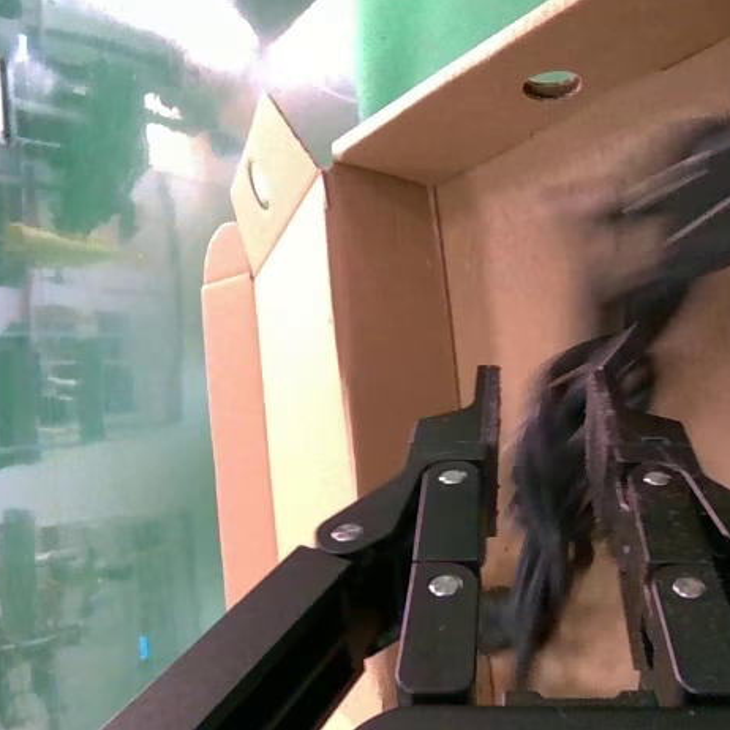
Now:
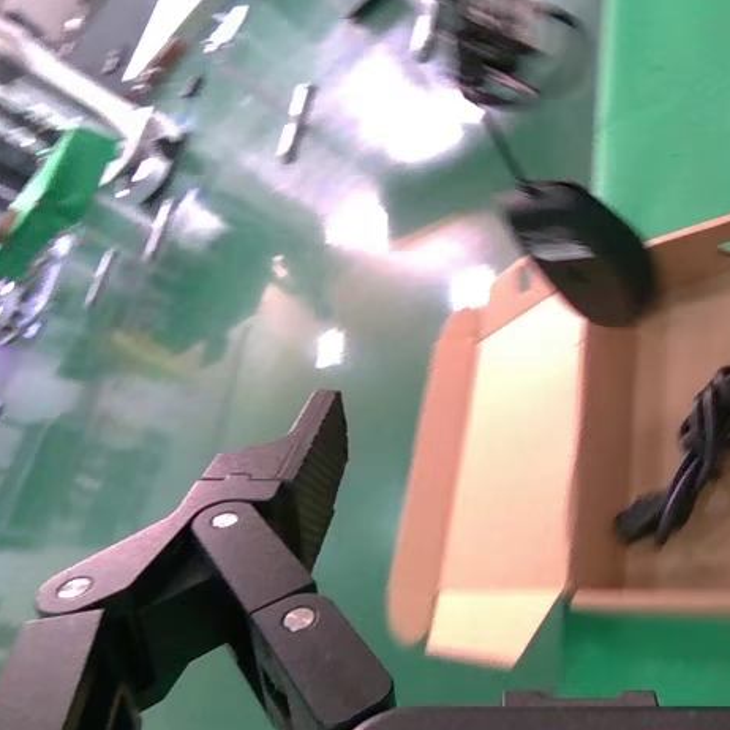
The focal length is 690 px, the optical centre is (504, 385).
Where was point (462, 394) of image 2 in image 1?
[248, 365]
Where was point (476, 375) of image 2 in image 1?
[257, 335]
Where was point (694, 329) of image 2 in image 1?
[524, 240]
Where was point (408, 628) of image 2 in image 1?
hidden
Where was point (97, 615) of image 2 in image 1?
on the gripper
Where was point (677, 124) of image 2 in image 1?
out of view
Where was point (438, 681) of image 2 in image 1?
hidden
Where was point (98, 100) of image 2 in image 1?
out of view
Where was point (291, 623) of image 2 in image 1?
on the gripper
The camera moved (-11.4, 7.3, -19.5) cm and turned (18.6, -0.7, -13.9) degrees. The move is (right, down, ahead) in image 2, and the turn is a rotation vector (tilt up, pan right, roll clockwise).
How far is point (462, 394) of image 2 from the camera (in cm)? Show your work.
In image 1: (248, 365)
Lens distortion: small
With the camera's turn undone = (248, 365) rotated by (-18.6, 0.7, 13.9) degrees = (235, 529)
Shift in x = 235 - 462 = -227 px
Pixels from centre = 235 - 504 = -269 px
Depth = (focal length × move right - pixels from centre × move ahead) / shift = (690 × (-11.4) - (-269) × (-19.5)) / (-227) = (-7866 - 5245.5) / (-227) = -13111.5 / (-227) = 57.8 cm
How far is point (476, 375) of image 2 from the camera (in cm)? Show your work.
In image 1: (257, 335)
Lens distortion: small
With the camera's turn undone = (257, 335) rotated by (-18.6, 0.7, 13.9) degrees = (255, 501)
Shift in x = 255 - 476 = -221 px
Pixels from centre = 255 - 504 = -249 px
Depth = (focal length × move right - pixels from centre × move ahead) / shift = (690 × (-11.4) - (-249) × (-19.5)) / (-221) = (-7866 - 4855.5) / (-221) = -12721.5 / (-221) = 57.6 cm
